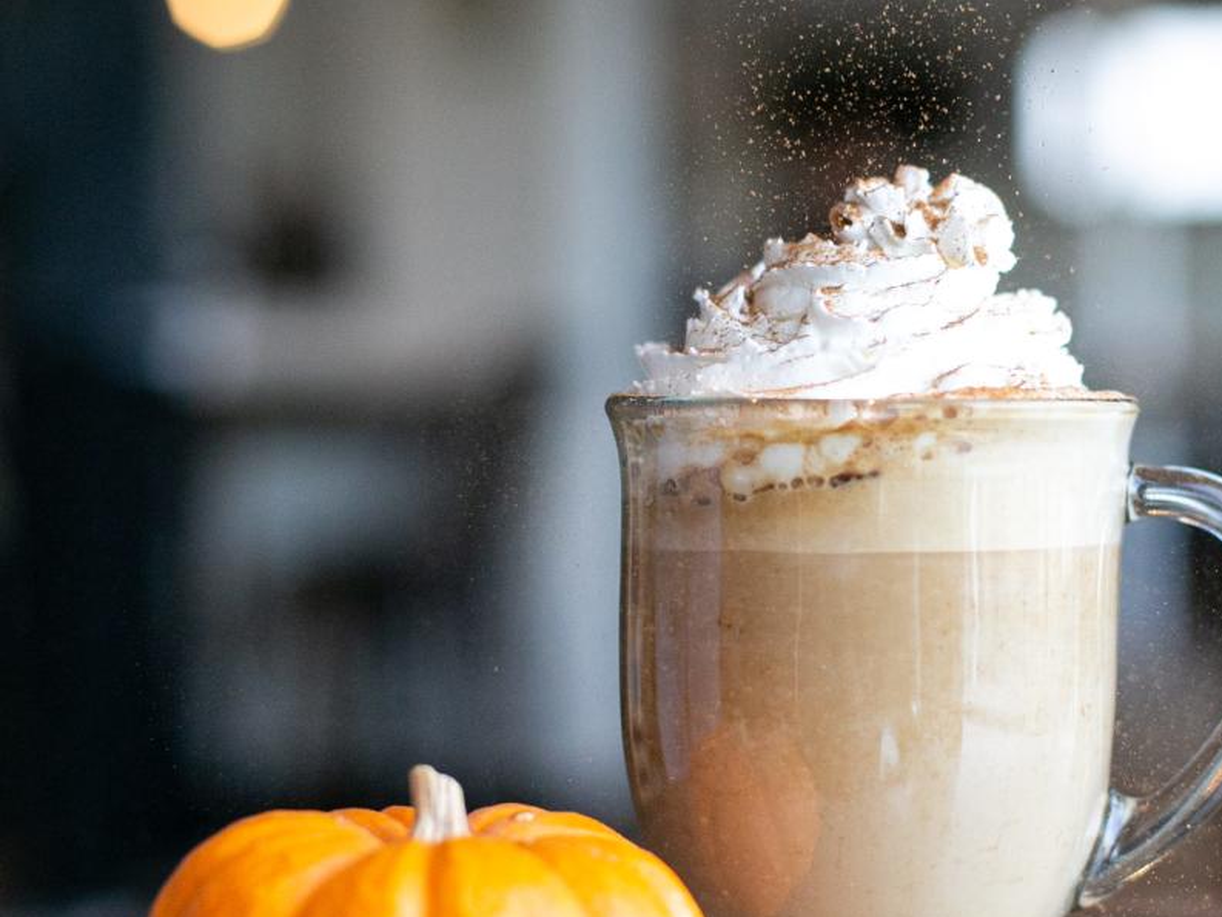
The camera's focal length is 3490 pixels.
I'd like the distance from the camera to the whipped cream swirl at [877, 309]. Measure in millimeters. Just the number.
607
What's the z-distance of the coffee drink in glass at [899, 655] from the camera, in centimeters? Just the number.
60
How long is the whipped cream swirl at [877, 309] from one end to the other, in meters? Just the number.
0.07
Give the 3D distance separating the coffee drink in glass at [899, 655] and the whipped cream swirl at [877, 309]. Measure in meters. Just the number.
0.06
